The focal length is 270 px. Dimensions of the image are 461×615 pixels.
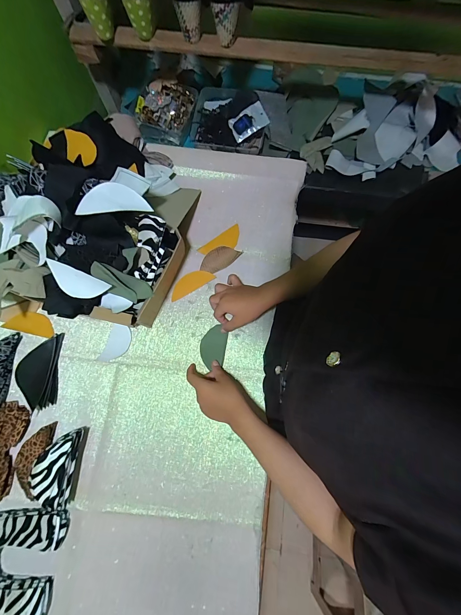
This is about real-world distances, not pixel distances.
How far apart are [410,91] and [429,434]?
907 millimetres

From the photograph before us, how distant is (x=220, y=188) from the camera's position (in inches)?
24.62

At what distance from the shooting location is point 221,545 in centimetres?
47.7

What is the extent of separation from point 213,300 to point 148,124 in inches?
21.83

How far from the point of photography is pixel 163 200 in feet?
1.954

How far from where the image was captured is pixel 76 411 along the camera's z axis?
1.722 feet

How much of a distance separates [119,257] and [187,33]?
1.595 feet

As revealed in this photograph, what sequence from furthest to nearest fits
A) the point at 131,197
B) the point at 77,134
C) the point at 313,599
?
the point at 313,599 > the point at 77,134 > the point at 131,197

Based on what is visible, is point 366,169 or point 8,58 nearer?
point 8,58

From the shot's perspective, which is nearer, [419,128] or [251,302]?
[251,302]

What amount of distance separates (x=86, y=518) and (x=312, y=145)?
0.997 m

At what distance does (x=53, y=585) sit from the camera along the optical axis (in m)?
0.464

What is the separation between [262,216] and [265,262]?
111 mm

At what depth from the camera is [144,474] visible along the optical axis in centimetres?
50.3

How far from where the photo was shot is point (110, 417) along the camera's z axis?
0.524m

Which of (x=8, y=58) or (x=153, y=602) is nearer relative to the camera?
(x=153, y=602)

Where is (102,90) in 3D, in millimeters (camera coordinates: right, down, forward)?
(-357, -603, 757)

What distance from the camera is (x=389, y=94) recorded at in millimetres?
687

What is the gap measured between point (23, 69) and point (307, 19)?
2.123 ft

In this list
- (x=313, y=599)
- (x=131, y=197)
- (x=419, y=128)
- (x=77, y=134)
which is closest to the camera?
(x=131, y=197)

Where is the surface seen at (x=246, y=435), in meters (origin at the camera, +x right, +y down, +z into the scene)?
(0.024, 0.198, 0.421)

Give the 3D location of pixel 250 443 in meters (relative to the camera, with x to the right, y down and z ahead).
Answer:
(0.031, 0.206, 0.414)

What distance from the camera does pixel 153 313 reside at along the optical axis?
1.789 feet
